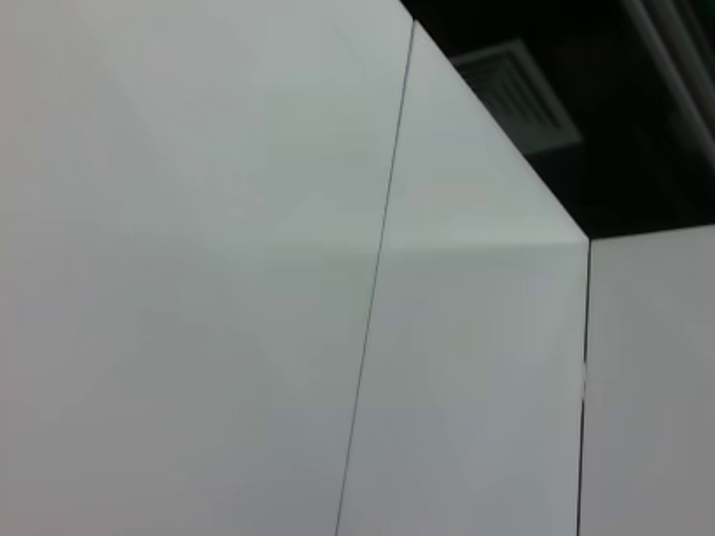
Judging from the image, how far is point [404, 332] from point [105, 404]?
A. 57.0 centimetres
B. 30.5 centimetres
B
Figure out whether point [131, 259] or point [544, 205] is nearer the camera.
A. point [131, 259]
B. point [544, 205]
A
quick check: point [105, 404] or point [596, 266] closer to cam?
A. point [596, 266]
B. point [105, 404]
B
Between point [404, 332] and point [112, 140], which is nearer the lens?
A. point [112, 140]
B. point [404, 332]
A
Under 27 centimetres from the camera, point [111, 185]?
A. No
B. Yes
A
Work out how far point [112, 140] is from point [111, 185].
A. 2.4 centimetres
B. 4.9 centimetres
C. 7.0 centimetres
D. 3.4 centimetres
A
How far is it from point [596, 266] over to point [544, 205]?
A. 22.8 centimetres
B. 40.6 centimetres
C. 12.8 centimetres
C
